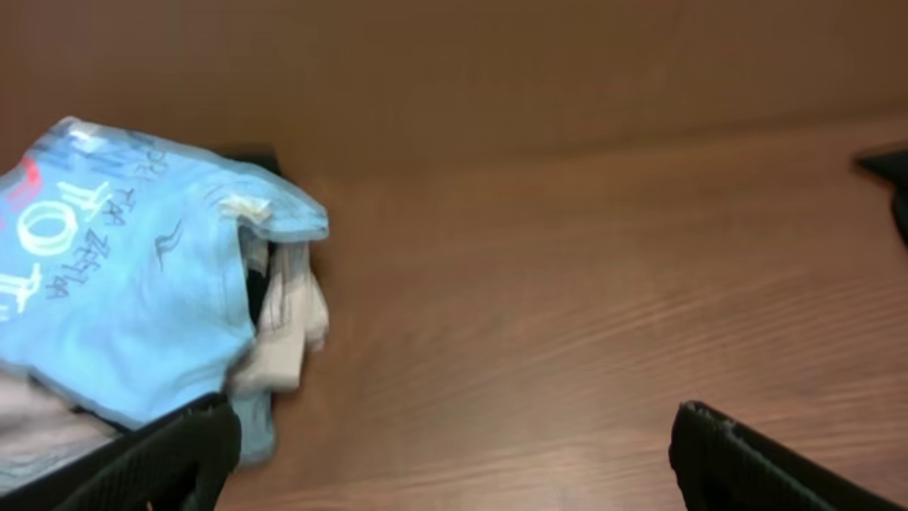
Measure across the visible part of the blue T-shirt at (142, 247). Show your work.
Physical size ≈ 22.2 cm
Edges: (71, 396), (191, 148)
Size in pixels = √((191 - 71)² + (396 - 148)²) = 276 px
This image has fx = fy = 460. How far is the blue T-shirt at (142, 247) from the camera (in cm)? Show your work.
Depth = focal length · physical size / size in pixels = 460 · 22.2 / 276 = 37.0 cm
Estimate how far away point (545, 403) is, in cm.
38.2
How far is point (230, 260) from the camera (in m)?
0.332
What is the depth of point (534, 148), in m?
0.611
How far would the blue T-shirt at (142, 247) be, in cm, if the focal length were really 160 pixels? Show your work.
Depth = focal length · physical size / size in pixels = 160 · 22.2 / 276 = 12.9 cm
